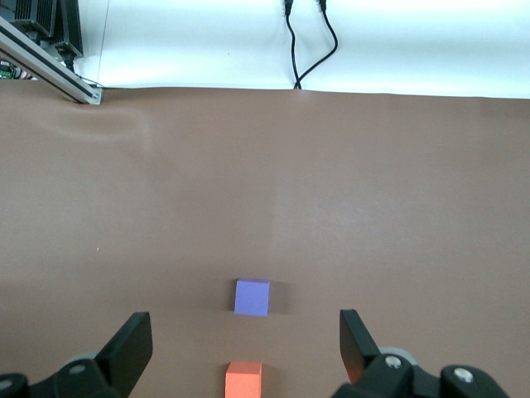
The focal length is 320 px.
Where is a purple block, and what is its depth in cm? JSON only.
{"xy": [252, 297], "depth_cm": 59.3}
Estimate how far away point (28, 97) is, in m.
0.734
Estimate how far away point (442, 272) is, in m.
0.639
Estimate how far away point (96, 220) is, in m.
0.690
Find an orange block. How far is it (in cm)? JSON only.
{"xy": [243, 380], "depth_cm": 58.0}
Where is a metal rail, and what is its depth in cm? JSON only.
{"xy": [49, 61], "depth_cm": 58.9}
